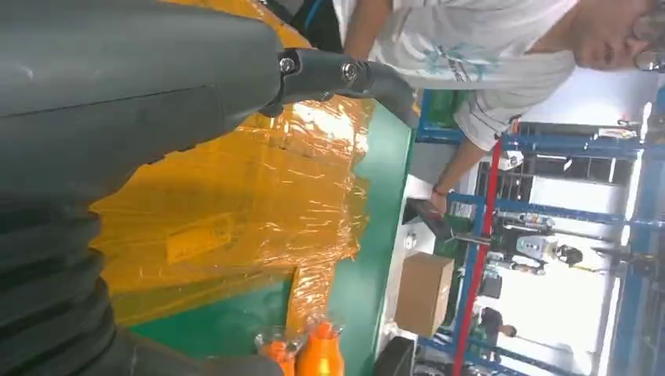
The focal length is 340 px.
Input: If I drew a straight line from the spot at [234, 349] to the spot at [430, 48], how long would it be?
a. 14.8 cm
b. 31.3 cm
c. 66.0 cm
d. 139.3 cm
Output: c. 66.0 cm
Input: If I drew a straight line from the spot at [425, 41] to the spot at [328, 348], how long would it be?
a. 90.6 cm
b. 132.8 cm
c. 194.6 cm
d. 61.8 cm
Output: d. 61.8 cm
Input: If I drew a straight line from the spot at [416, 40] to the spot at [434, 217], how long would it be?
a. 27.2 cm
b. 87.4 cm
c. 156.7 cm
d. 48.7 cm
Output: d. 48.7 cm
Input: Looking at this photo, what's the depth of the spot at [234, 349]?
a. 21.9 cm
b. 78.0 cm
c. 41.3 cm
d. 11.6 cm
Output: c. 41.3 cm
Input: Which one is farther, camera-wise: the spot at [425, 41] or the spot at [328, 348]?
a. the spot at [425, 41]
b. the spot at [328, 348]
Output: a. the spot at [425, 41]
